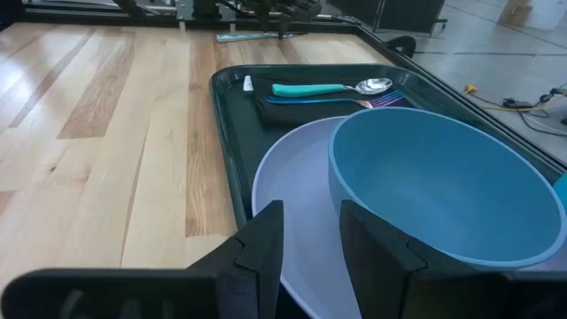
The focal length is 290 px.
[request] What's the range from the camera to the point at [277, 260]?
[reply] 8.4 cm.
[request] What's the range from the camera to the point at [256, 156]?
[reply] 31.5 cm.
[request] What's the range from the camera to the point at [523, 99]?
[reply] 286.6 cm.
[request] What's the range from the camera to the point at [532, 128]?
[reply] 244.0 cm.
[request] What's the range from the camera to the point at [19, 205]?
[reply] 23.7 cm.
